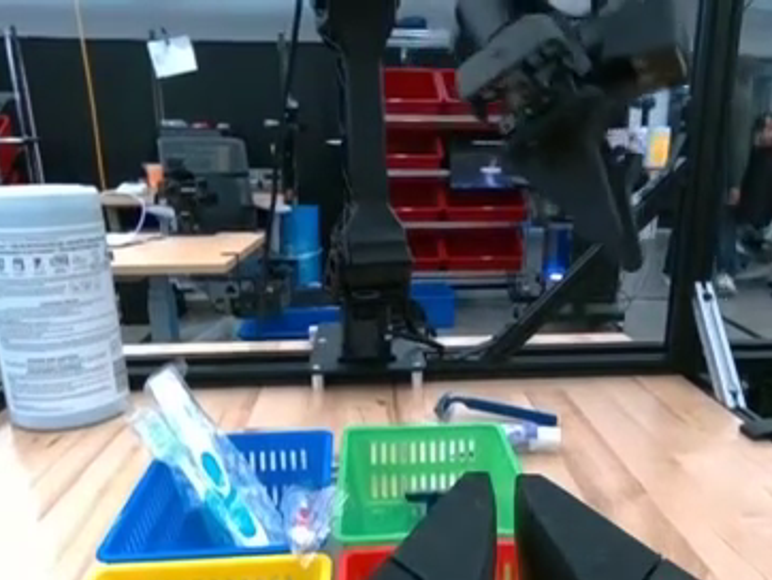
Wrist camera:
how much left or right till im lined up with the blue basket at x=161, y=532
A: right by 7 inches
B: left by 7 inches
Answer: B
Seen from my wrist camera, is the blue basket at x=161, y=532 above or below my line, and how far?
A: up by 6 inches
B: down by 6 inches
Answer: B
